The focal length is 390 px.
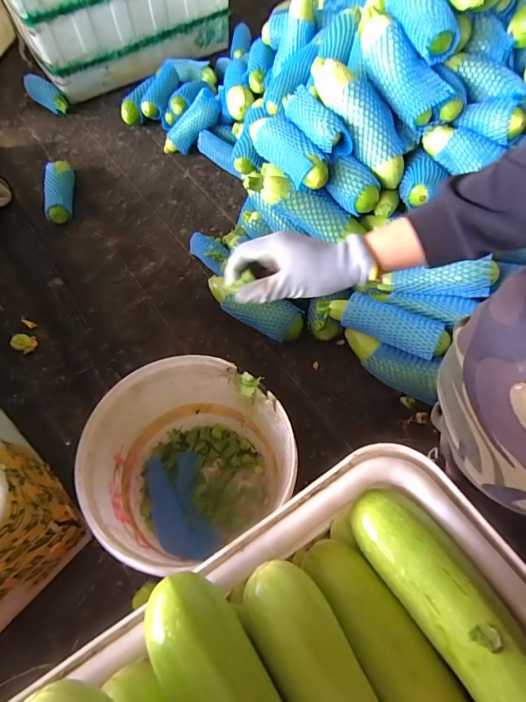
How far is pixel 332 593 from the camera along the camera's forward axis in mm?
309

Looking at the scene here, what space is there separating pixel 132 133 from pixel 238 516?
43.66 inches

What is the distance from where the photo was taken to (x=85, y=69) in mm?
1205

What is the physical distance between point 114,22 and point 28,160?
490mm

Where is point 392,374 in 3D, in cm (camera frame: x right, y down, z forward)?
(23.8, 4.4, 72.2)

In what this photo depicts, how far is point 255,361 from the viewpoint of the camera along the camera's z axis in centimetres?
79.2

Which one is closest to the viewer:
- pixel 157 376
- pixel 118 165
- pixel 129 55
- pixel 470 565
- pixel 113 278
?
pixel 470 565

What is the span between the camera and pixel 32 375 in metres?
0.809

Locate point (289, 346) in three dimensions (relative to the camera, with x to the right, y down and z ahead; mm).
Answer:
(55, -10, 804)

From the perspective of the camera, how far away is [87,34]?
1141 millimetres

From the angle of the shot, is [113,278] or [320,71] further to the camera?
[113,278]

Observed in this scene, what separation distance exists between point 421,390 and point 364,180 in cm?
39.1

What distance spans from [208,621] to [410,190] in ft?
2.387

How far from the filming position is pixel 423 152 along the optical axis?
726 mm

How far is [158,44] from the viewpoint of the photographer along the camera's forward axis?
1251 millimetres

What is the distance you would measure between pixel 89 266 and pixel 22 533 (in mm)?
643

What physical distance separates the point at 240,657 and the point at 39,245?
99.5cm

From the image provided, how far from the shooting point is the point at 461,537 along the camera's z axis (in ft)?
1.028

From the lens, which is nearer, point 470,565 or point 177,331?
point 470,565

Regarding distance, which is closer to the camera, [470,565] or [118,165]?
[470,565]

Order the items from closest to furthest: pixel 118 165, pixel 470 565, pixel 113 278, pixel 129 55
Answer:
pixel 470 565
pixel 113 278
pixel 118 165
pixel 129 55

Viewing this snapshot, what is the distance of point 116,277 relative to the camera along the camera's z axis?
91.9 centimetres

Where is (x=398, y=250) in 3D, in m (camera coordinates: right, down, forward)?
(0.143, -0.106, 0.411)
